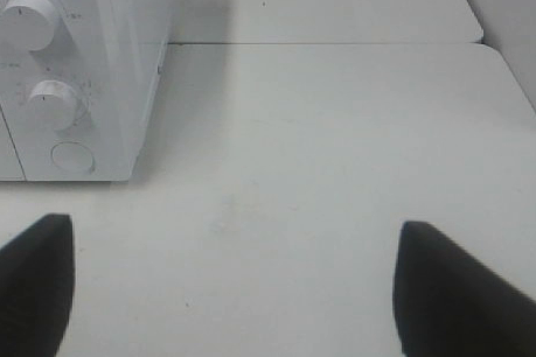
Is the gripper more to the left than the round dial seen at <55, 102> is? True or false? false
how far left or right do the fingers have to go to be in line with the round button seen at <70, 156>
Report lengths in m. No need to be exact. 0.13 meters to the left
The round dial seen at <55, 102>: how far in front of the fingers, along the direction the hand points, in m? No need to be exact. roughly 0.30 meters
